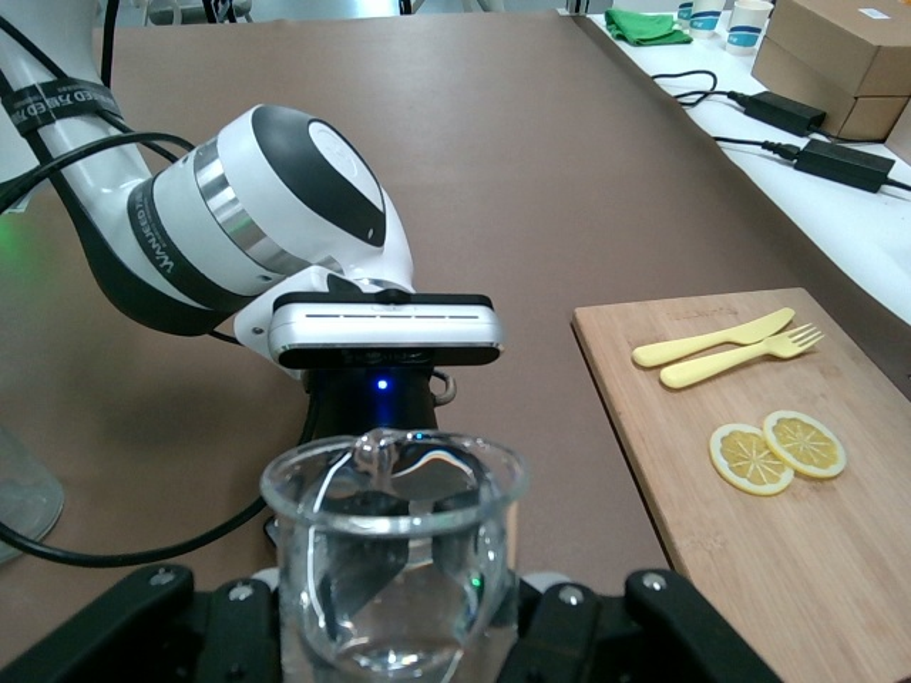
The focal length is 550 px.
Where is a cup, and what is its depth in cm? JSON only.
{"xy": [396, 576], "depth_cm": 10.5}
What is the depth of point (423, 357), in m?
0.26
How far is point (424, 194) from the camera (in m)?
0.70
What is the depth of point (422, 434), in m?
0.14
